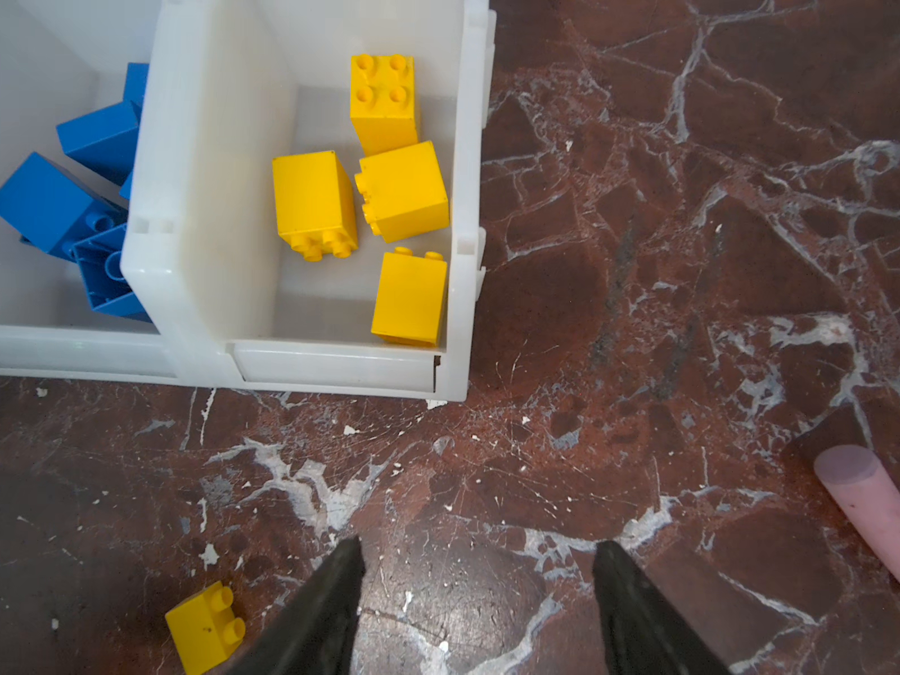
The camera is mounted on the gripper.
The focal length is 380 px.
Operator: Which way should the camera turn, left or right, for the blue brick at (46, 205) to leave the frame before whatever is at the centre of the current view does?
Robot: Right
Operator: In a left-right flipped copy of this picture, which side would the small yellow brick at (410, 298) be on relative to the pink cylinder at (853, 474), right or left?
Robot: Right
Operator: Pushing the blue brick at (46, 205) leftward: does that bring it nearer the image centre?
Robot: No
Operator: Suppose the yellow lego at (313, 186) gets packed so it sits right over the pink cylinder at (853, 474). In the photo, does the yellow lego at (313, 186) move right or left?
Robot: Right
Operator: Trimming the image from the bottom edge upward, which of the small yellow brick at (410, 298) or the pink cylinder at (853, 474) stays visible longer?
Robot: The small yellow brick
